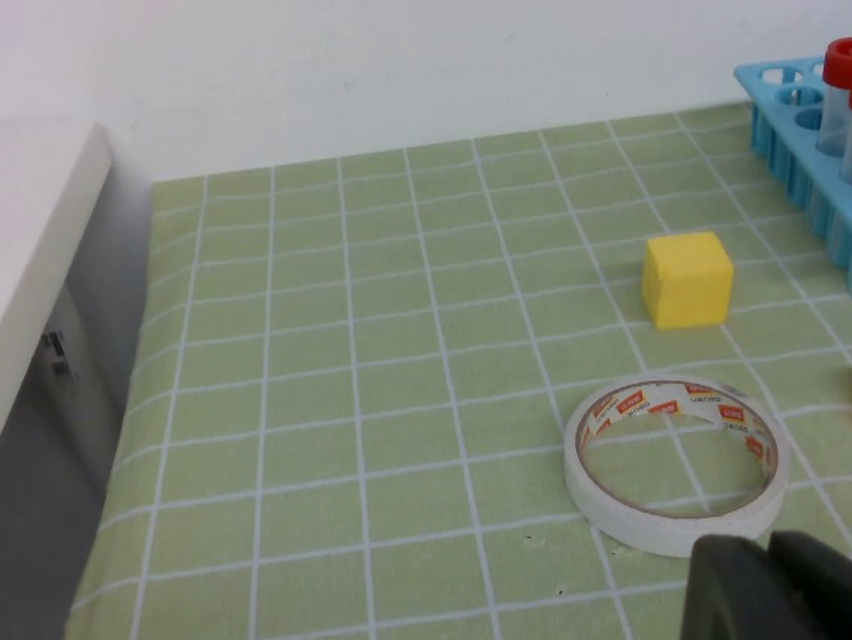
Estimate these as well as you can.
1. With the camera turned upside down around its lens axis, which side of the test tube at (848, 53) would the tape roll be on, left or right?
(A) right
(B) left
(A) right
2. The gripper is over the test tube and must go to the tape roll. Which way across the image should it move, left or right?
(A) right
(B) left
(B) left
